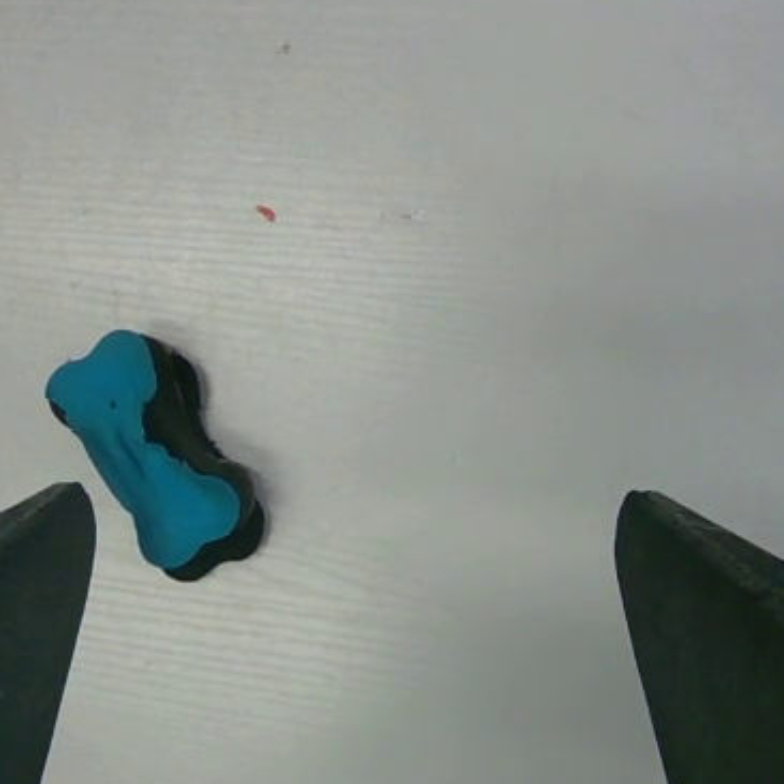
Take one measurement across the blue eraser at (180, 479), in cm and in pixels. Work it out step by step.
Actual size ≈ 7.9 cm
Opposite edges: (97, 345), (230, 560)
Size in the image = √((230 - 97)² + (560 - 345)²) = 253 px
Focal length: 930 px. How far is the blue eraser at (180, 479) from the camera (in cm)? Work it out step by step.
Depth = focal length · actual size / size in the image = 930 · 7.9 / 253 = 29.0 cm
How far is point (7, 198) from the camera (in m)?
0.314
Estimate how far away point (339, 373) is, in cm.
29.8
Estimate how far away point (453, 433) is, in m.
0.293
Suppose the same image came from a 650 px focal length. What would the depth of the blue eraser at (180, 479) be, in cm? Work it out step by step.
Depth = focal length · actual size / size in the image = 650 · 7.9 / 253 = 20.3 cm
